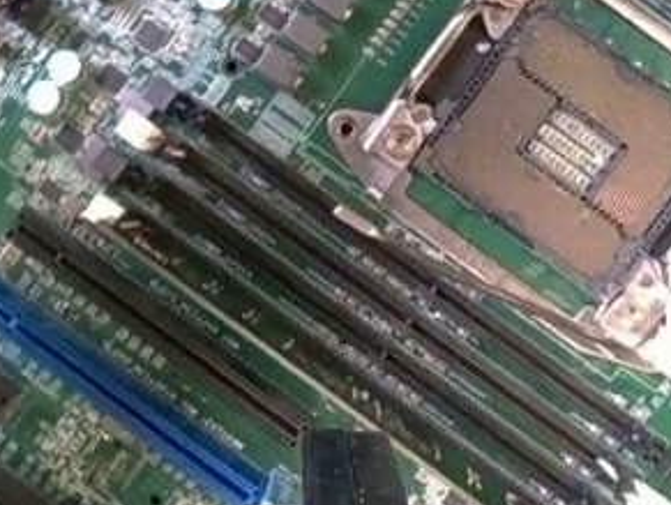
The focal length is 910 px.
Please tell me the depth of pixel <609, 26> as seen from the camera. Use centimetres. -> 22.1 centimetres or so.
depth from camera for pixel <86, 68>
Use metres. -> Its depth is about 0.223 metres.
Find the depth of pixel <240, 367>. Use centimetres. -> I'd say 23.0 centimetres.
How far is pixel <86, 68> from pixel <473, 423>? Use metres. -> They're about 0.130 metres apart.
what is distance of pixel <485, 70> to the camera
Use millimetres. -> I'd say 220 millimetres.
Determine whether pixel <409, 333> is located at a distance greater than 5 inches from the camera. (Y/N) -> Y
